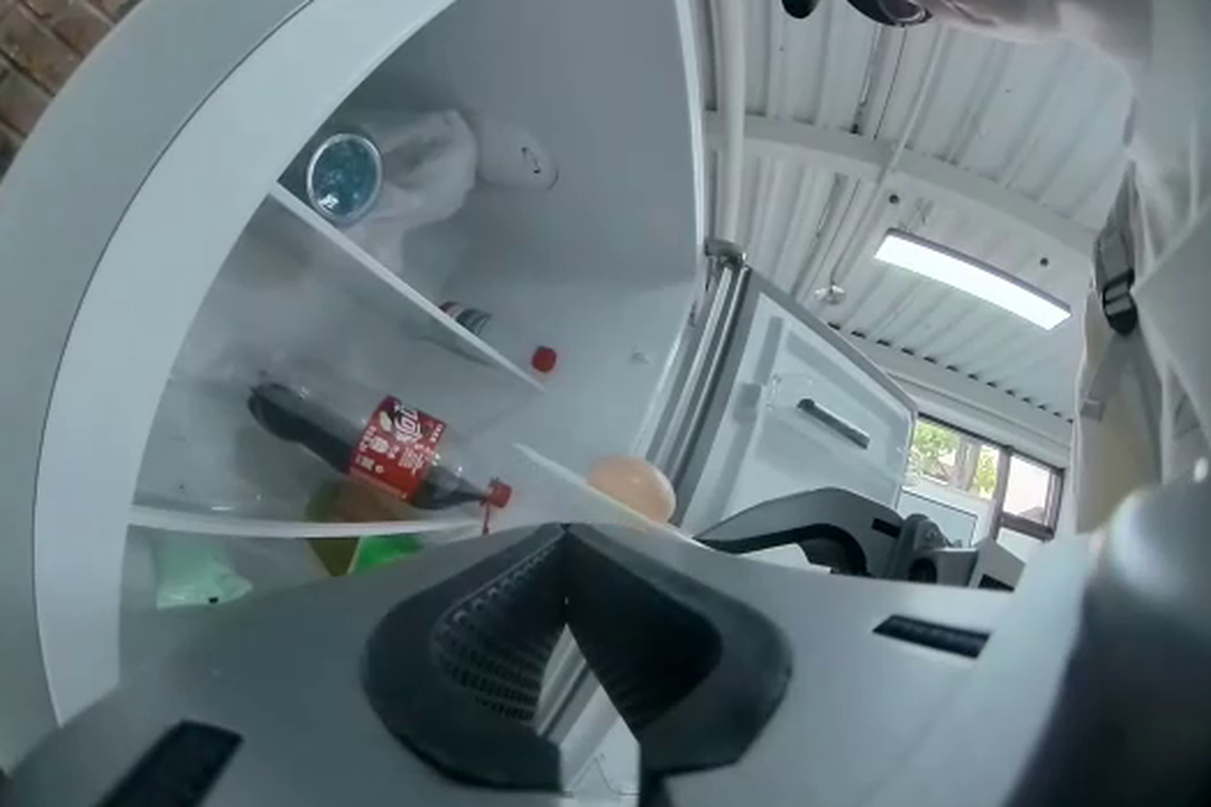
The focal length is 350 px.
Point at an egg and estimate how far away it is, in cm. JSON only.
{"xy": [628, 489], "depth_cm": 18.8}
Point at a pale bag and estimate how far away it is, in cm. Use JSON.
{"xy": [437, 160], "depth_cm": 30.6}
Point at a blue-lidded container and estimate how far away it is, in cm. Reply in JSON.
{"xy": [349, 176], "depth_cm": 19.7}
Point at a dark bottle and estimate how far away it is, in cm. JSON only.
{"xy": [370, 453], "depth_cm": 32.3}
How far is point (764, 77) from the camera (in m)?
1.238
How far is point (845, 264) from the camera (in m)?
2.013
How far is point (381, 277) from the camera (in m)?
0.225
